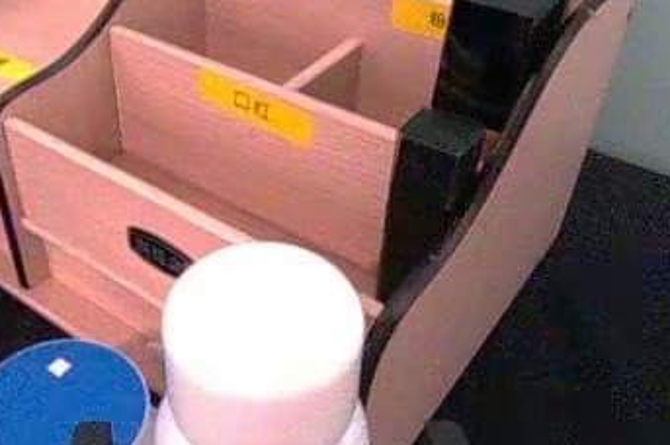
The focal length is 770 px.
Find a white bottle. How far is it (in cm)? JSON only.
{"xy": [260, 436], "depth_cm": 12.8}
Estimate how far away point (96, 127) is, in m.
0.322
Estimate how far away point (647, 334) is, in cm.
31.3
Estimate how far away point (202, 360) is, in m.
0.125
